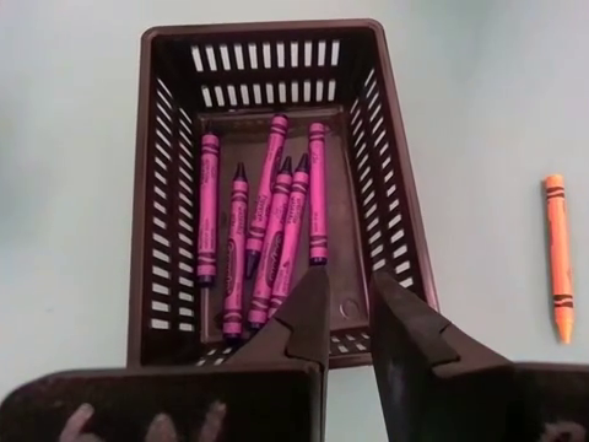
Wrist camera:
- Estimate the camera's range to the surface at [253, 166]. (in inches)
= 8.8
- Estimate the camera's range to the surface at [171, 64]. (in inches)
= 7.7
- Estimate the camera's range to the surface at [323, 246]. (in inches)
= 7.9
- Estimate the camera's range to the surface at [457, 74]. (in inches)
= 9.7
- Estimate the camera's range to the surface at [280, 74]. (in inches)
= 8.3
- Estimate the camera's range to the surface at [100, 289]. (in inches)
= 8.0
